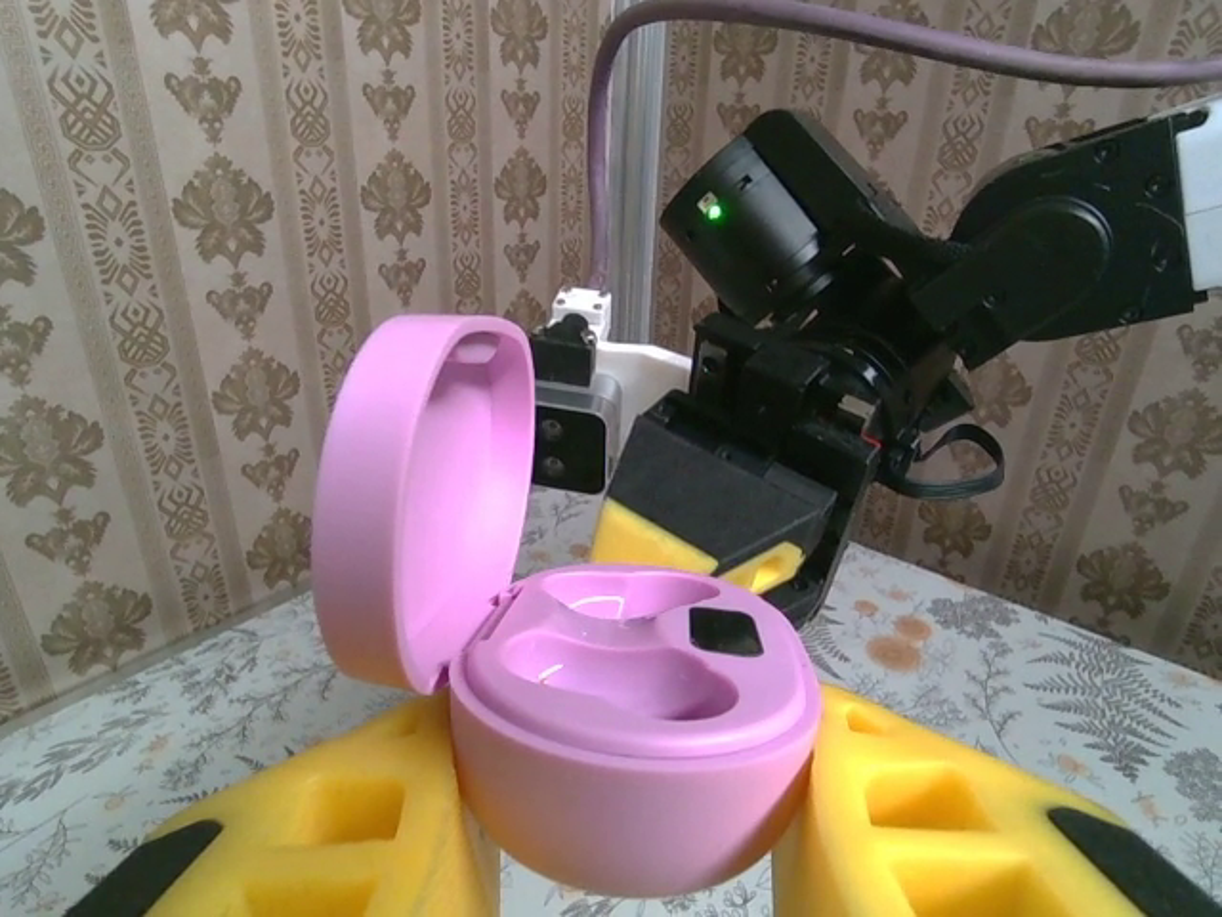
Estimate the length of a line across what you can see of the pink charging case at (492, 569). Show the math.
Actual size ≈ 5.5 cm
Edge pixels: (339, 403), (757, 856)
Size in the image = √((757 - 339)² + (856 - 403)²) = 616 px
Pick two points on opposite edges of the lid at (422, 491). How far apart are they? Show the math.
Actual size ≈ 3.5 cm
Edge pixels: (395, 684), (448, 316)
Size in the image = √((448 - 395)² + (684 - 316)²) = 372 px
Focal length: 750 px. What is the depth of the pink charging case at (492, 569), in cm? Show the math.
Distance = focal length · actual size / size in the image = 750 · 5.5 / 616 = 6.7 cm
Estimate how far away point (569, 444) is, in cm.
26.7
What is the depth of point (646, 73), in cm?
74.8
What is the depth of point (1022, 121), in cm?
57.5
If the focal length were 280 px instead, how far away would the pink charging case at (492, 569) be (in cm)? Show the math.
Distance = focal length · actual size / size in the image = 280 · 5.5 / 616 = 2.5 cm
